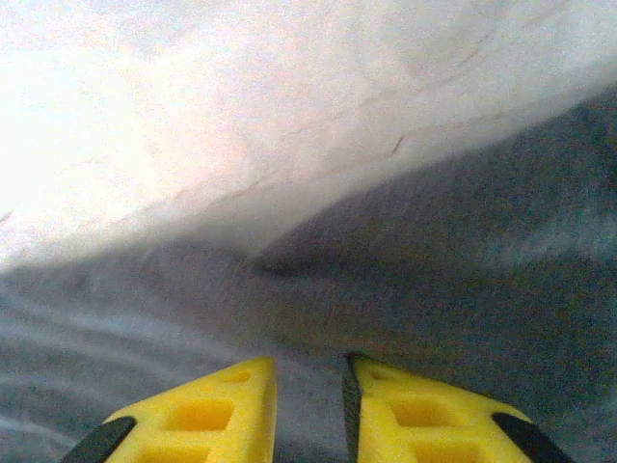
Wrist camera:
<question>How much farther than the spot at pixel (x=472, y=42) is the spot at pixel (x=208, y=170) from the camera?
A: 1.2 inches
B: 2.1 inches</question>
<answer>A: 1.2 inches</answer>
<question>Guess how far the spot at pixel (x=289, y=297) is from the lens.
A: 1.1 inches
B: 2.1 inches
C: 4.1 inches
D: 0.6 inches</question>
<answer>C: 4.1 inches</answer>
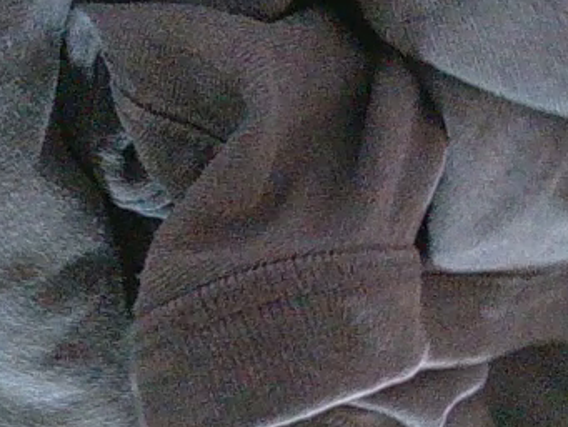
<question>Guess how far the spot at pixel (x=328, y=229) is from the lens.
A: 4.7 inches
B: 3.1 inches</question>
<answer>A: 4.7 inches</answer>
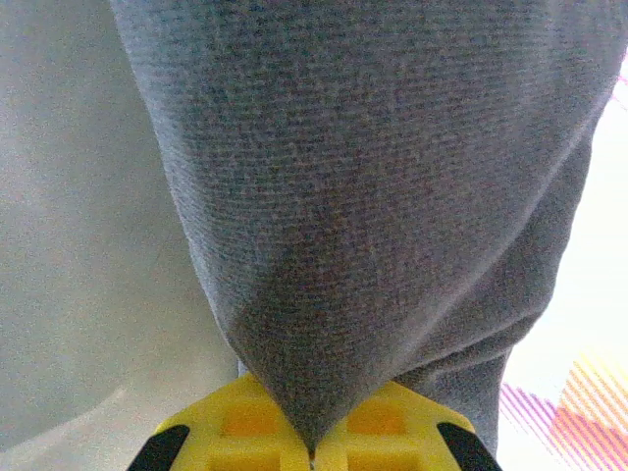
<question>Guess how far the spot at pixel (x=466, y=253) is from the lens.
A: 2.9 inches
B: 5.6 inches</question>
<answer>A: 2.9 inches</answer>
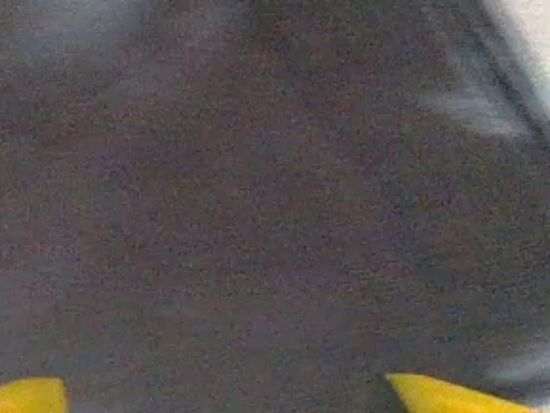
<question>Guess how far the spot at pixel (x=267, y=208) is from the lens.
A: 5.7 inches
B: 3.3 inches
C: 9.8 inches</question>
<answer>A: 5.7 inches</answer>
